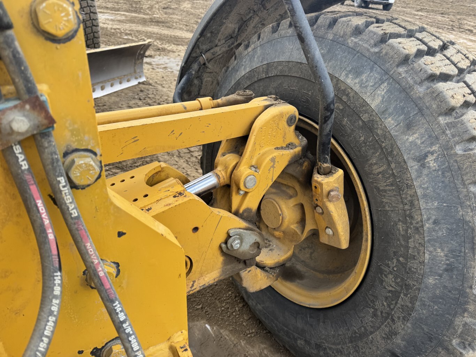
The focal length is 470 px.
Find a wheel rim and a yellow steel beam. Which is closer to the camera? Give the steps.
Wheel rim: at (324, 260), depth ≈ 172.1 cm
Yellow steel beam: at (177, 130), depth ≈ 128.2 cm
Compare the depths: 128.2 < 172.1
Answer: yellow steel beam
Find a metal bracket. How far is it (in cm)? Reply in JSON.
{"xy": [331, 208], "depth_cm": 137.9}
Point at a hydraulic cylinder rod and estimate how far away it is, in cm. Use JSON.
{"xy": [203, 184], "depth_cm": 138.6}
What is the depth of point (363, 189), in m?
1.387
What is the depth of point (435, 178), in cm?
124.4
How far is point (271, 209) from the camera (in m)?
1.545
